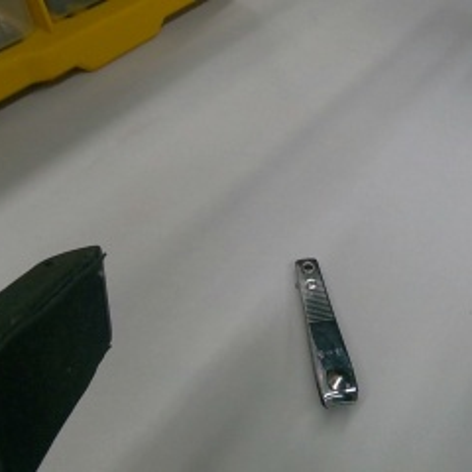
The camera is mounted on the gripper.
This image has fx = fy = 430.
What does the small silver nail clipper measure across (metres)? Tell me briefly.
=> Around 0.011 metres across.
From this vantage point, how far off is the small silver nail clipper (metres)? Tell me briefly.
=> 0.147 metres or so.
